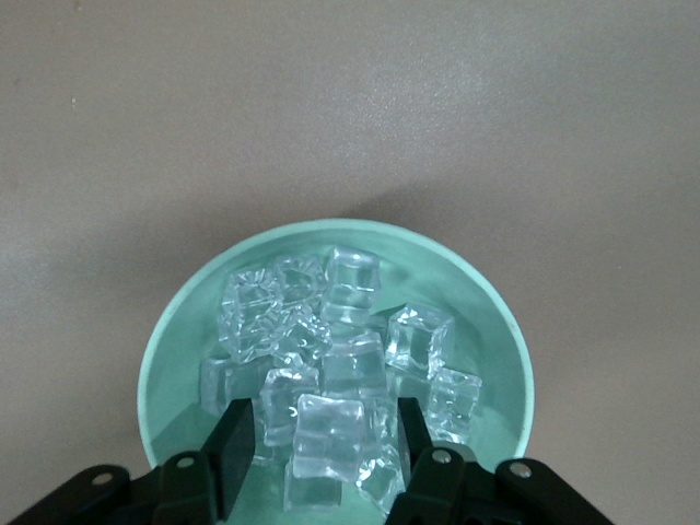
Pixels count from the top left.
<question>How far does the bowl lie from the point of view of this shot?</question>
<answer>Around 16.9 cm</answer>
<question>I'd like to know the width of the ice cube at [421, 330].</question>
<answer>Around 2.7 cm</answer>
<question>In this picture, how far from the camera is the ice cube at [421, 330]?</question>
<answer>Around 18.1 cm</answer>
